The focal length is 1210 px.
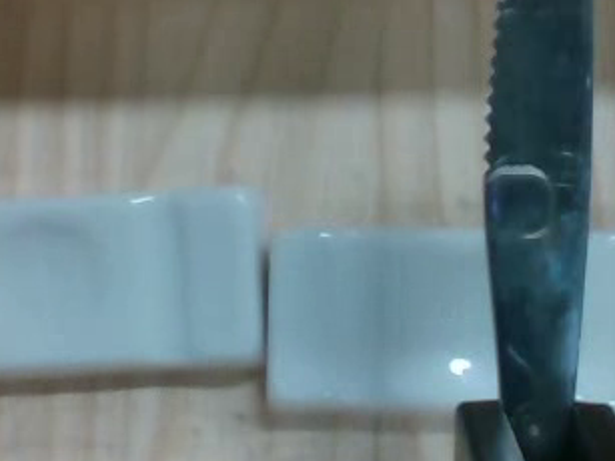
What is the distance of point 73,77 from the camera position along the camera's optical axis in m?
0.338

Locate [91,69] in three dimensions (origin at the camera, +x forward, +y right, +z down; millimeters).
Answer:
(338, -60, -45)

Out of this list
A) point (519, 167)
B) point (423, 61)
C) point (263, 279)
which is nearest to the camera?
point (519, 167)

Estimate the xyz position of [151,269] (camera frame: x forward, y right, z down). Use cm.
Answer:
(30.2, -3.9, 1.0)

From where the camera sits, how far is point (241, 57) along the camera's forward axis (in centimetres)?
33.5

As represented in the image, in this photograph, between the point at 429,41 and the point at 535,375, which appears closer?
the point at 535,375

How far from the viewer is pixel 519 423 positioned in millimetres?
174

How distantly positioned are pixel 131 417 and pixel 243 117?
0.086 meters

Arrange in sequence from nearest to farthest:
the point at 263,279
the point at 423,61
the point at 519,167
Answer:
the point at 519,167, the point at 263,279, the point at 423,61

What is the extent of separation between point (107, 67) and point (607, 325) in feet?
0.501

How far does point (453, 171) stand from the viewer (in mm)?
322

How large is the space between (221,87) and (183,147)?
0.78 inches

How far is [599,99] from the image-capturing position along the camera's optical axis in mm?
322

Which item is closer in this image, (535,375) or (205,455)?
(535,375)

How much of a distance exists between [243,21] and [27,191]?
0.247 feet

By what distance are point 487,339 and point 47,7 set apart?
0.156 meters

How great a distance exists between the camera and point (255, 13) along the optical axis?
337mm

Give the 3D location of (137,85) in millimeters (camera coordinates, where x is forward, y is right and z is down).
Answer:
(336, -47, -40)

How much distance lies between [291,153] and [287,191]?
1.1 centimetres

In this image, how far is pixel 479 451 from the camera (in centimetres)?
15.9

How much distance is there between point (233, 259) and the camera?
0.987ft

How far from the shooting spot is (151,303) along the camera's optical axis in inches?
11.87
